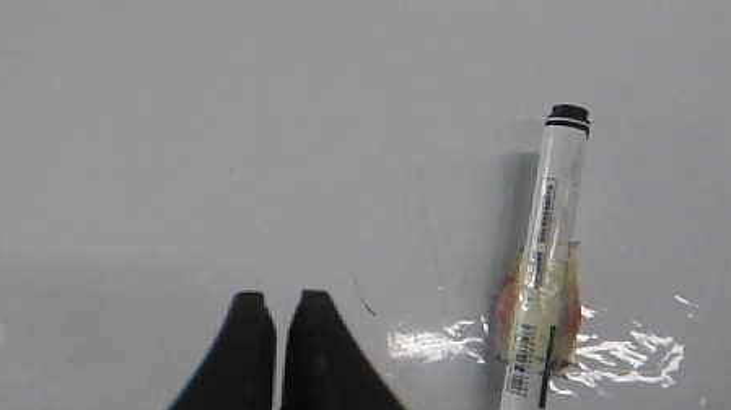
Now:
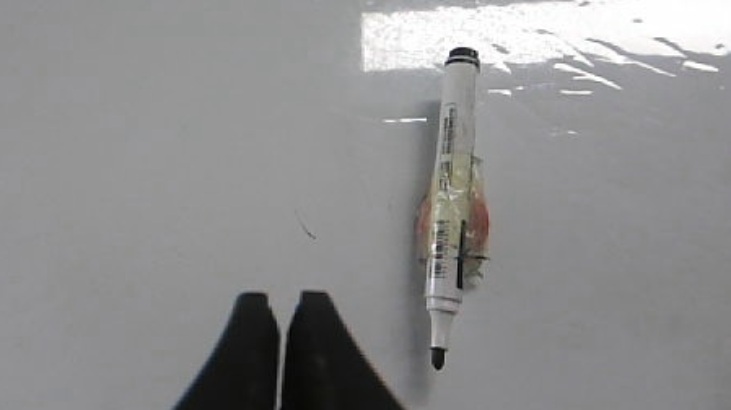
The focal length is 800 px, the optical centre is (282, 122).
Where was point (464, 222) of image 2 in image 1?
[554, 327]
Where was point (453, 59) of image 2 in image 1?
[556, 120]
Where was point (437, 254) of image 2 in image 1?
[518, 365]
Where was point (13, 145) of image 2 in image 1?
[37, 178]
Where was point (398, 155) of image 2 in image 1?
[478, 219]
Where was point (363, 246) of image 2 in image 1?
[430, 330]
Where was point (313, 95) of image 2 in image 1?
[382, 135]
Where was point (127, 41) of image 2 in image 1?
[168, 53]
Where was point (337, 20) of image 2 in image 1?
[417, 38]
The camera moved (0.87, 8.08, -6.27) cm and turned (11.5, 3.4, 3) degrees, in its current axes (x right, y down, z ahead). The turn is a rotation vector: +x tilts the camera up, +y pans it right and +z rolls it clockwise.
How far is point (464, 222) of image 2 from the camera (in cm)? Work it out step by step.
Same point in image 1: (554, 327)
Lens distortion: small
Without the rotation = (554, 327) rotated by (-11.5, -3.4, -3) degrees = (535, 489)
Shift in y = 489 - 222 = 267 px
Pixels from centre = 489 - 122 = 367 px
Depth = (focal length · move down - pixels from centre · move ahead) / shift = (800 · 8.08 - 367 · (-6.27)) / 267 = (6464 - (-2301.09)) / 267 = 8765.09 / 267 = 32.8 cm
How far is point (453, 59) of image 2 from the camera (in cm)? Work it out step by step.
Same point in image 1: (556, 120)
Lens distortion: small
Without the rotation = (556, 120) rotated by (-11.5, -3.4, -3) degrees = (512, 268)
Shift in y = 268 - 59 = 209 px
Pixels from centre = 268 - 122 = 146 px
Depth = (focal length · move down - pixels from centre · move ahead) / shift = (800 · 8.08 - 146 · (-6.27)) / 209 = (6464 - (-915.42)) / 209 = 7379.42 / 209 = 35.3 cm
